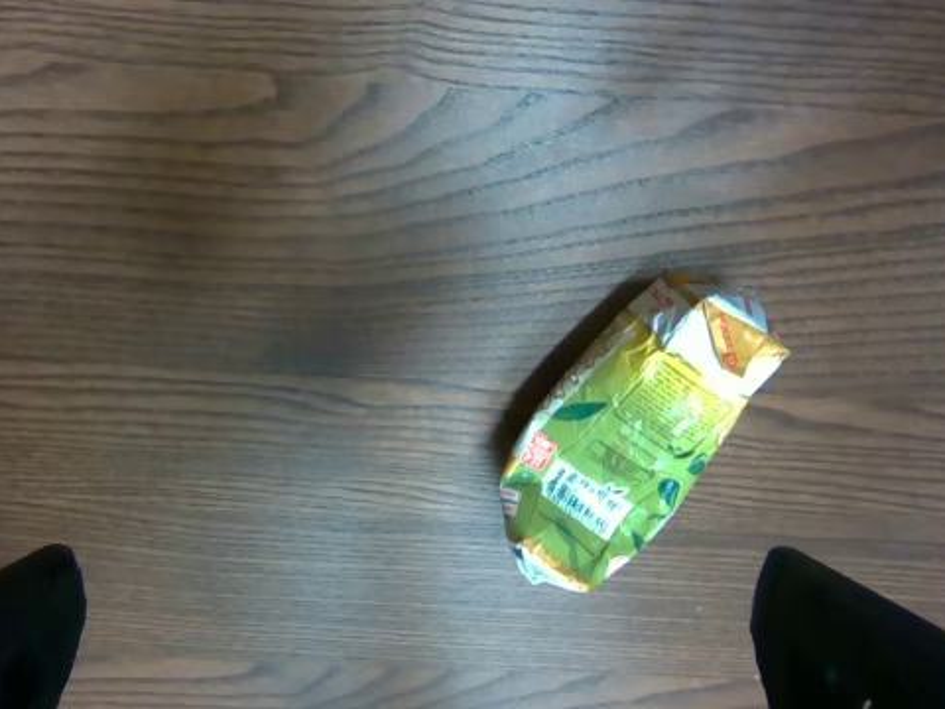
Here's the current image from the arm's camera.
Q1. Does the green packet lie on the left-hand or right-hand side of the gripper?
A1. Right

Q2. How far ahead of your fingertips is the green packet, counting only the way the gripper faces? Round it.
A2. 14 cm

